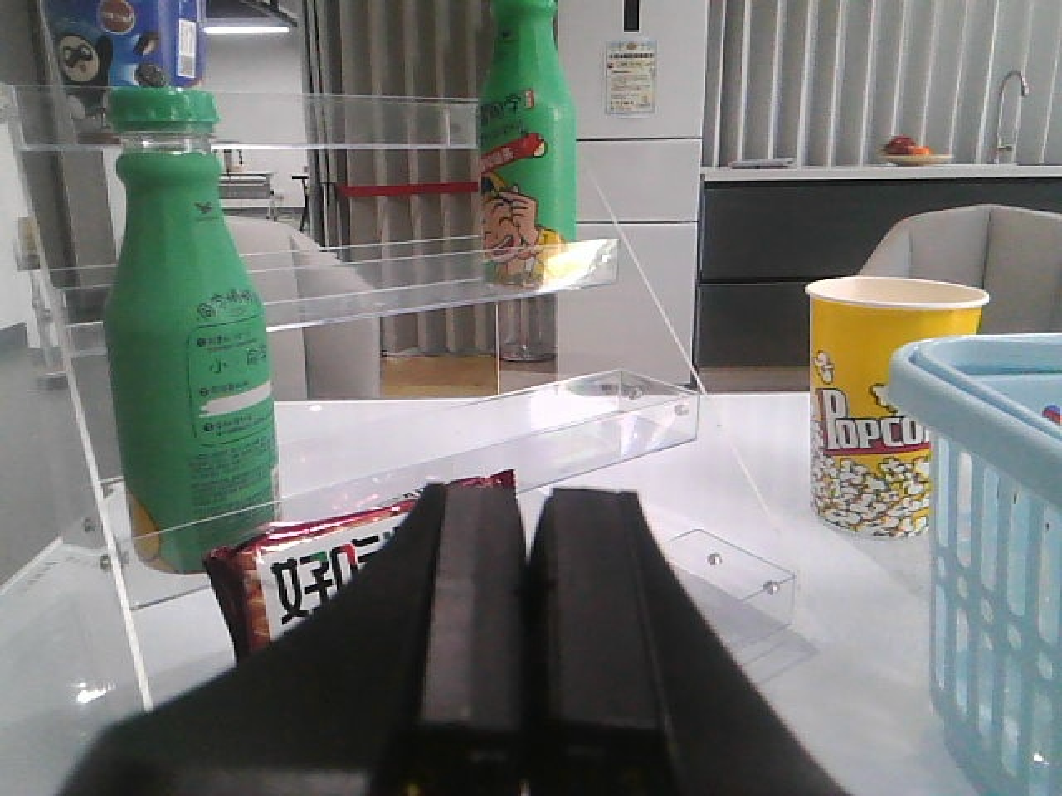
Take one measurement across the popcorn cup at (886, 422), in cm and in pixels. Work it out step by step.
True size ≈ 19.8 cm
Opposite edges: (877, 537), (899, 277)
Size in the image = √((899 - 877)² + (537 - 277)²) = 261 px
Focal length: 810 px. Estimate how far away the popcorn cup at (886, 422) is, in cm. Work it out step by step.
Depth = focal length × true size / size in the image = 810 × 19.8 / 261 = 61.4 cm
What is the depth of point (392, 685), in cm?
7.0
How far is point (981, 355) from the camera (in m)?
0.401
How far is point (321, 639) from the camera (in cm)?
7.6
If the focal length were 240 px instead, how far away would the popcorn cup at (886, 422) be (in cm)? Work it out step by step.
Depth = focal length × true size / size in the image = 240 × 19.8 / 261 = 18.2 cm
